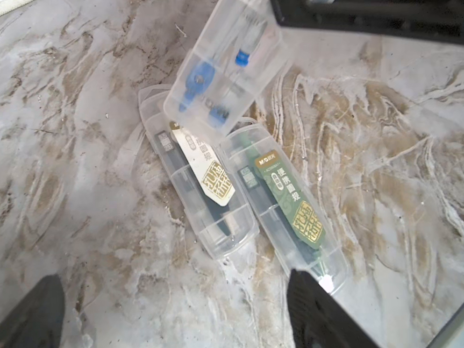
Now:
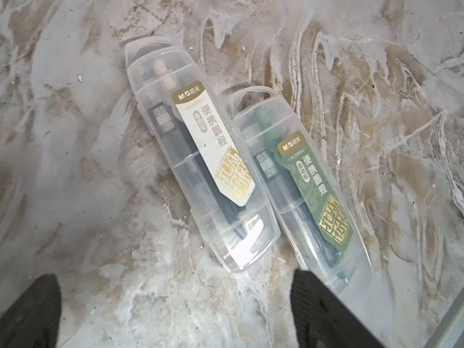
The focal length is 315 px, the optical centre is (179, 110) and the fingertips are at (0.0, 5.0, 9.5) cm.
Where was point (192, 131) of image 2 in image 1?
[184, 149]
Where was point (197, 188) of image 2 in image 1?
[190, 193]
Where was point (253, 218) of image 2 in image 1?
[235, 218]
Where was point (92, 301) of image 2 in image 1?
[108, 276]
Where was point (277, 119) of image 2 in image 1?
[256, 141]
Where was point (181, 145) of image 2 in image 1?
[178, 161]
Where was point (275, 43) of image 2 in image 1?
[259, 84]
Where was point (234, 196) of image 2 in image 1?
[217, 198]
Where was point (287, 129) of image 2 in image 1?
[264, 148]
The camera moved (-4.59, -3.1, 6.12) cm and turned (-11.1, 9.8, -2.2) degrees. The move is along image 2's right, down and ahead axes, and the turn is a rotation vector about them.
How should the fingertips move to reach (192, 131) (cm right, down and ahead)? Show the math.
Match in image 1: (184, 149)
Lens distortion: small
Corrected for the turn = (184, 149) rotated by (11.1, -9.8, 2.2) degrees = (129, 87)
Disparity in x = 129 - 192 = -63 px
Pixels from centre = 129 - 179 = -50 px
Depth = (focal length * move right - pixels from centre * move ahead) / disparity = (315 * (-4.59) - (-50) * 6.12) / (-63) = (-1445.85 - (-306)) / (-63) = -1139.85 / (-63) = 18.1 cm
Right of the camera = (x - centre x) * depth / focal length = (192 - 179) * 18.1 / 315 = 0.7 cm
Down from the camera = (y - centre y) * depth / focal length = (131 - 110) * 18.1 / 315 = 1.2 cm
Offset = (right, down, depth) - fingertips = (0.7, 1.2, 18.1) - (0.0, 5.0, 9.5) = (0.7, -3.8, 8.6) cm
Is that point where the fingertips would close? no
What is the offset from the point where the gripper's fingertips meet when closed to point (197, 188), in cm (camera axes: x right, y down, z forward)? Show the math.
Match in image 1: (190, 193)
Lens distortion: small
Corrected for the turn = (190, 193) rotated by (11.1, -9.8, 2.2) degrees = (134, 130)
Disparity in x = 134 - 197 = -63 px
Pixels from centre = 134 - 179 = -45 px
Depth = (focal length * move right - pixels from centre * move ahead) / disparity = (315 * (-4.59) - (-45) * 6.12) / (-63) = (-1445.85 - (-275.4)) / (-63) = -1170.45 / (-63) = 18.6 cm
Right of the camera ~ 1.1 cm
Down from the camera ~ 4.3 cm
Offset = (right, down, depth) - fingertips = (1.1, 4.3, 18.6) - (0.0, 5.0, 9.5) = (1.1, -0.7, 9.1) cm
Is that point where the fingertips would close? no
